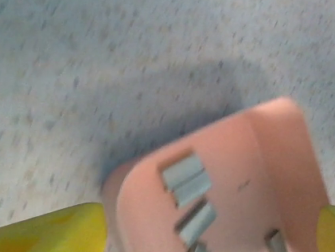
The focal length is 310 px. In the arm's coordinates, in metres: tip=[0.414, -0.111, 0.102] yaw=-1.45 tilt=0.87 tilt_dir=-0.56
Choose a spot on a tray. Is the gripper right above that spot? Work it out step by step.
Tray: pixel (270, 156)
Where the gripper would land: (113, 195)
Offset right in the image ≈ 0.116 m
Offset up in the image ≈ 0.020 m
Image right, in the arm's axes = (cos(yaw), sin(yaw)) = (cos(-1.45), sin(-1.45)) = (0.121, -0.993)
Image up, in the arm's axes = (-sin(yaw), cos(yaw)) = (0.993, 0.121)
Move = offset right × image right + offset up × image up = 0.116 × (0.121, -0.993) + 0.020 × (0.993, 0.121) = (0.034, -0.113) m
Target = tip + move = (0.414, -0.111) + (0.034, -0.113) = (0.448, -0.224) m
Length of the move = √(0.034² + (-0.113)²) = 0.118 m
Lined up (within 0.02 m)? 0.118 ≥ 0.02, so no
